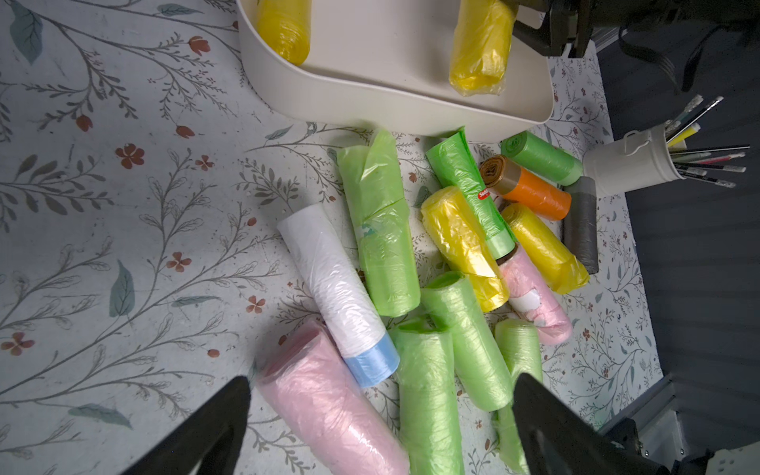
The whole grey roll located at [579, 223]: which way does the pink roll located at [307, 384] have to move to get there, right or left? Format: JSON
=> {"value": "right"}
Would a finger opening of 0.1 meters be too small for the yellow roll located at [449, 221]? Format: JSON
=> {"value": false}
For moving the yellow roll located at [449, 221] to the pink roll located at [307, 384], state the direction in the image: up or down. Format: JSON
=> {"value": "down"}
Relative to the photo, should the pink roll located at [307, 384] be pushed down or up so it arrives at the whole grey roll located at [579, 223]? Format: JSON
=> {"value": "up"}
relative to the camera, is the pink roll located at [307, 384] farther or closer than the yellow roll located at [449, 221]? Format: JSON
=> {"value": "closer"}
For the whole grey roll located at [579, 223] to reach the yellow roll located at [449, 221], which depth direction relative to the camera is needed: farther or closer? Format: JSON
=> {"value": "closer"}
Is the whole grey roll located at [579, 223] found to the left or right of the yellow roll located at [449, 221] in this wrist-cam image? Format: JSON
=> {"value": "right"}
